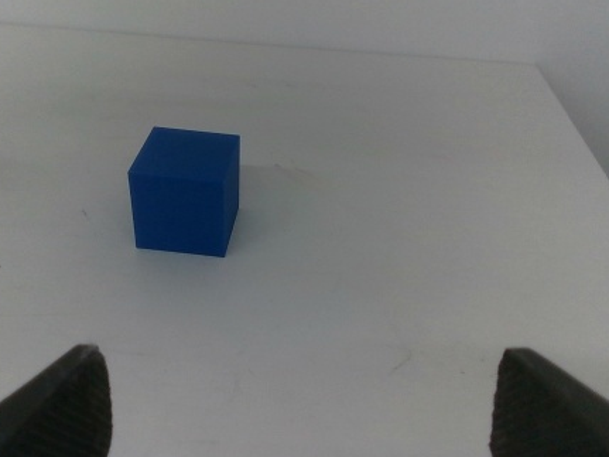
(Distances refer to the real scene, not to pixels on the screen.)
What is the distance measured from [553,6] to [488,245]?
325 mm

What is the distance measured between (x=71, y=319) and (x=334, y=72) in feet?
1.179

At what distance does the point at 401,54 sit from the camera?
0.637m

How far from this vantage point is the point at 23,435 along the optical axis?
0.082 meters

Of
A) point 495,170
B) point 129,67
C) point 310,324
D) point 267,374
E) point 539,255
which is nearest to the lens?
point 267,374

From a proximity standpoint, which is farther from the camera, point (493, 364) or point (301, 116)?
point (301, 116)

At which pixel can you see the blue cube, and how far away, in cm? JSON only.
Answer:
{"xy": [185, 191], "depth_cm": 33.8}

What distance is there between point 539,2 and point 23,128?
1.543ft

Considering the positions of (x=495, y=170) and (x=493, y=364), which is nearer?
(x=493, y=364)

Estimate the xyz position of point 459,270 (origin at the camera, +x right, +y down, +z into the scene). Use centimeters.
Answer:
(9.0, 2.5, 37.9)

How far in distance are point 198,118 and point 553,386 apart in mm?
427

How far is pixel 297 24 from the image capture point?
2.034ft

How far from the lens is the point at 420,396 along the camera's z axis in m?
0.303

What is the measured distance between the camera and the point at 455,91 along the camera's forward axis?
0.579 metres

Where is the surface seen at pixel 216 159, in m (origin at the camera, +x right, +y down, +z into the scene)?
(-0.049, -0.039, 0.354)

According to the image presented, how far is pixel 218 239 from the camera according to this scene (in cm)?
35.9

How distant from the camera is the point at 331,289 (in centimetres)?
35.5

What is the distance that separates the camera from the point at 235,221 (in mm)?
394
